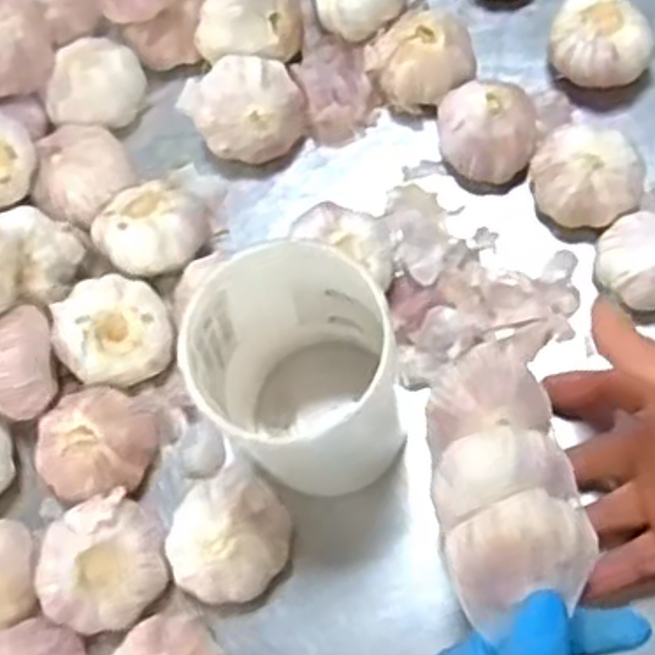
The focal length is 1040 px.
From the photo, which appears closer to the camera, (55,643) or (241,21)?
(55,643)

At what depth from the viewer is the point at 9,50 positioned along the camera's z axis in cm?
56.9

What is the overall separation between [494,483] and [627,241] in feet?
0.531

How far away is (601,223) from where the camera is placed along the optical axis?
1.763 ft

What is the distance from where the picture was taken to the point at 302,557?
528 millimetres

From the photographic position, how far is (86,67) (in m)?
0.585

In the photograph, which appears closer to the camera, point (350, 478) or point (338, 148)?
point (350, 478)

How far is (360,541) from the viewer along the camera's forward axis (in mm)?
532

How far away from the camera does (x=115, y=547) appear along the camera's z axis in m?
0.512

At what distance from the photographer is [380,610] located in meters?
0.529

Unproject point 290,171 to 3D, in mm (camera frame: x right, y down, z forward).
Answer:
(-20, -90, 596)

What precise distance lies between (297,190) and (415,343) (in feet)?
0.401

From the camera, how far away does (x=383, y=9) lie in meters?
0.576

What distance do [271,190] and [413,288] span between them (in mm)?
108

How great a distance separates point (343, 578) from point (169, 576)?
84 mm

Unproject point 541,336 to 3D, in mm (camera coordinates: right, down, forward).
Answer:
(111, 4, 532)

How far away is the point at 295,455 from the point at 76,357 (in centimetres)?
12.1

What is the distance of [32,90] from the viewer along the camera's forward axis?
592mm

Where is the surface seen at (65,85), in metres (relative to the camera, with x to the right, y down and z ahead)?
(-0.145, -0.136, 0.590)

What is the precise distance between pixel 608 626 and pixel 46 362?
0.297 m

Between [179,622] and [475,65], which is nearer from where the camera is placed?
[179,622]
